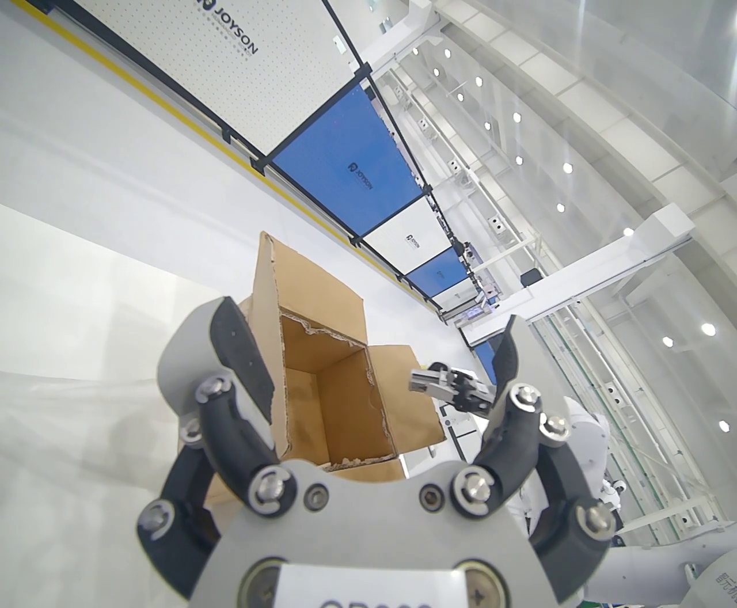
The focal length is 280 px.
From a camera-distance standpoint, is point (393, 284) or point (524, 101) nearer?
point (393, 284)

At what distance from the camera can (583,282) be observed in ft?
15.981

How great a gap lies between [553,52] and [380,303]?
20.479 ft

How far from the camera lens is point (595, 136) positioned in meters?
4.647

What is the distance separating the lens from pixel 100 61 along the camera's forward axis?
130.8 cm

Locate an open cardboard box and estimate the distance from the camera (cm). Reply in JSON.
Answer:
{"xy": [322, 369], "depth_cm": 63.4}

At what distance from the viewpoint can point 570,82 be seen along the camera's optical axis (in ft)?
15.760

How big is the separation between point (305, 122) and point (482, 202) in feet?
19.128

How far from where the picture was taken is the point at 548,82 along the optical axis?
4993mm

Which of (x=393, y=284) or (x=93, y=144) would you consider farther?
(x=393, y=284)

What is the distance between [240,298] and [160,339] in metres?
1.073

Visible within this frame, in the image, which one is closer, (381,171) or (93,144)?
(93,144)

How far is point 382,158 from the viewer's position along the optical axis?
99.47 inches

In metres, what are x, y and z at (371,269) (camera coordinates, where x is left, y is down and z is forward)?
(-0.002, -0.438, 3.437)

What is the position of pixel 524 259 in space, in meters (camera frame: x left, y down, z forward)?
(-3.599, -1.069, 6.410)

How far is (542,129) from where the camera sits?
556.4 centimetres

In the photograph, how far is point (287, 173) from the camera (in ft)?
7.704

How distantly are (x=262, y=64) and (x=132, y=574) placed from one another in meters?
2.337
